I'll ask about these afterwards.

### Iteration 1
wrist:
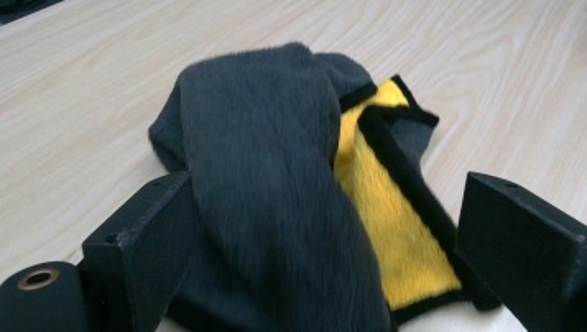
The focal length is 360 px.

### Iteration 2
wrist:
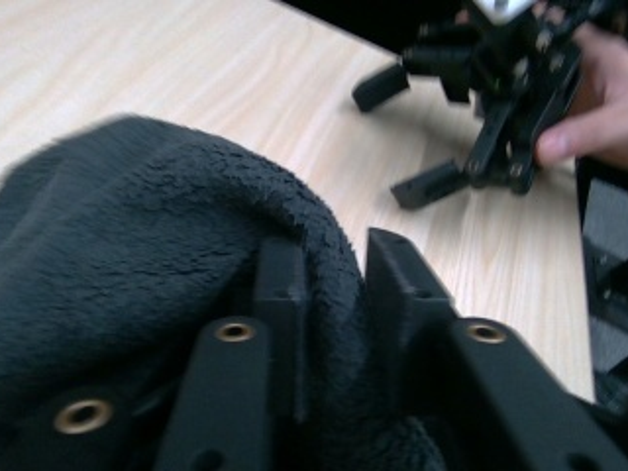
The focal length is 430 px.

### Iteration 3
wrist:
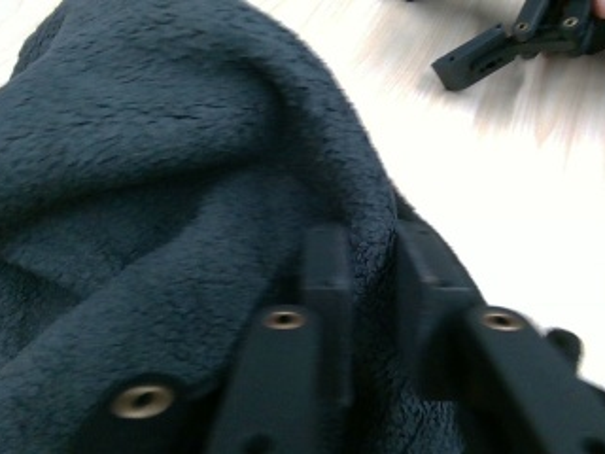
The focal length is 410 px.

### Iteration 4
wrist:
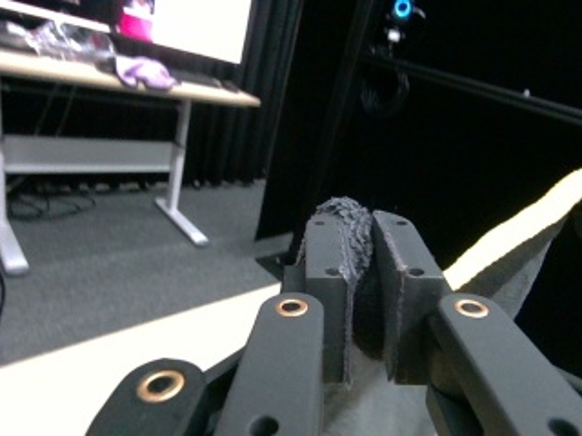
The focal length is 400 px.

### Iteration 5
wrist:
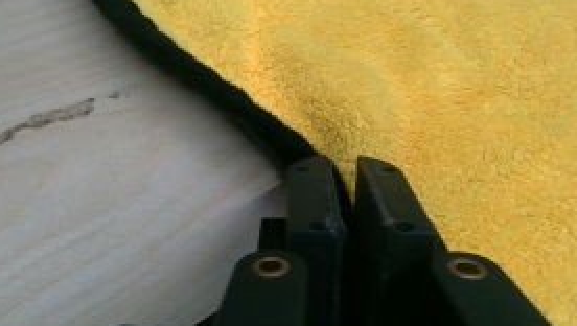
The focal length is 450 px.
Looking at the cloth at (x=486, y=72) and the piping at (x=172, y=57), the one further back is the cloth.
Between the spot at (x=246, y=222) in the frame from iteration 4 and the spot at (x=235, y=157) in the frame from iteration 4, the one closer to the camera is the spot at (x=246, y=222) in the frame from iteration 4.
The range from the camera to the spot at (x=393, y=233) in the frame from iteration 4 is 3.7 in.
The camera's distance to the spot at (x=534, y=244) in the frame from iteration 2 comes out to 11.3 in.
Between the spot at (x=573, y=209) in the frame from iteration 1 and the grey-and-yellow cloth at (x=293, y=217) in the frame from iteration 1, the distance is 7.1 in.
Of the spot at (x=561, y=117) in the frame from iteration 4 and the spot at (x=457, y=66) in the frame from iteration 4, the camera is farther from the spot at (x=457, y=66) in the frame from iteration 4.
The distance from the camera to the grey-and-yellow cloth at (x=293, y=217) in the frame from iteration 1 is 5.3 in.
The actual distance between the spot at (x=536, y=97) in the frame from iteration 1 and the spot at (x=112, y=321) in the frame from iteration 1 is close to 12.2 in.
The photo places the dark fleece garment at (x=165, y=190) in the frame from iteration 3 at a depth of 4.3 in.
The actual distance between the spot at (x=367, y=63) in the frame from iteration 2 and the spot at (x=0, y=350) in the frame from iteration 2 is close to 14.3 in.
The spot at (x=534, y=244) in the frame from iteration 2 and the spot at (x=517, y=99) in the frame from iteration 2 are 3.8 in apart.
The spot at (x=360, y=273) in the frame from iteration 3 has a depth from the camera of 3.7 in.
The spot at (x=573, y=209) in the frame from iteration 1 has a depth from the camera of 8.2 in.
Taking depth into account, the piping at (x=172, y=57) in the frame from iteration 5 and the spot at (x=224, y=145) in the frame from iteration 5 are 1.1 in apart.
